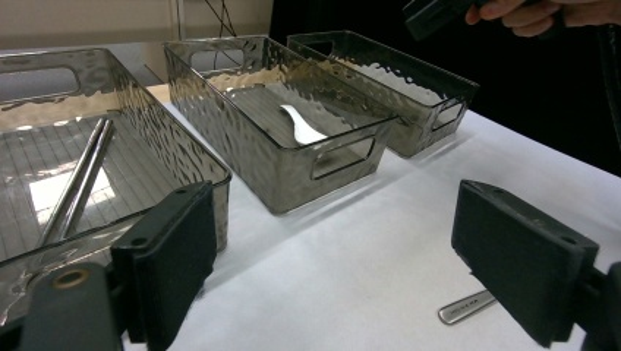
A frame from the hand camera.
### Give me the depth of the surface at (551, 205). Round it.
39 centimetres

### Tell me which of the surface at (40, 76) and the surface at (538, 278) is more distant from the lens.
the surface at (40, 76)

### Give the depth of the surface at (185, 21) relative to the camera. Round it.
133 centimetres

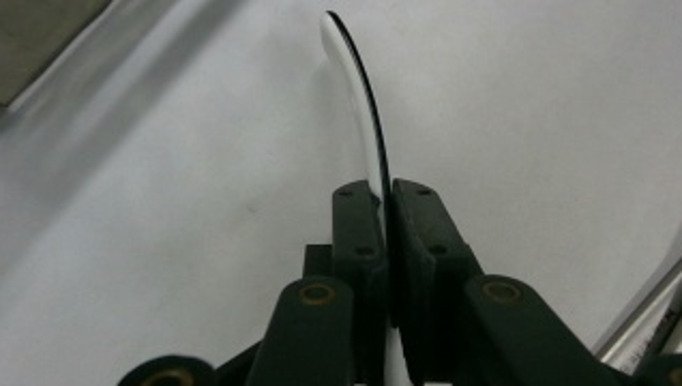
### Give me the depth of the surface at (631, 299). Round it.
13 centimetres

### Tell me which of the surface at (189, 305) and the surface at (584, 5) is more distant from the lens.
the surface at (584, 5)

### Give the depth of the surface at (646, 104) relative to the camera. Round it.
14 centimetres

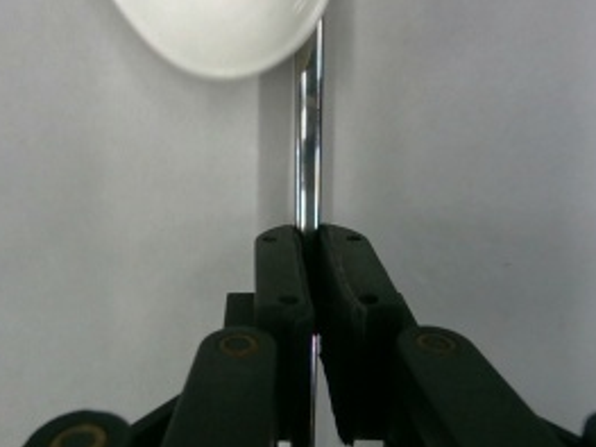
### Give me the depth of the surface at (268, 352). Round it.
7 centimetres

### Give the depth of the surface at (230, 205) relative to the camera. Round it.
11 centimetres

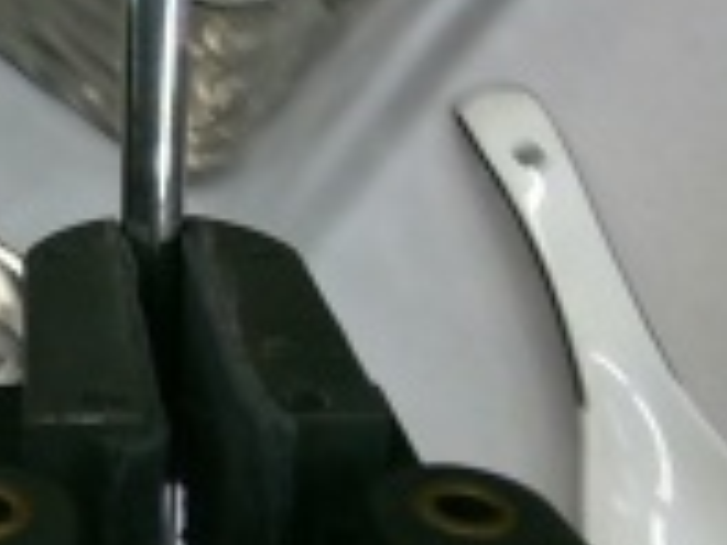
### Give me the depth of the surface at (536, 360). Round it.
25 centimetres

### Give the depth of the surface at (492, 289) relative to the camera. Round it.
25 centimetres

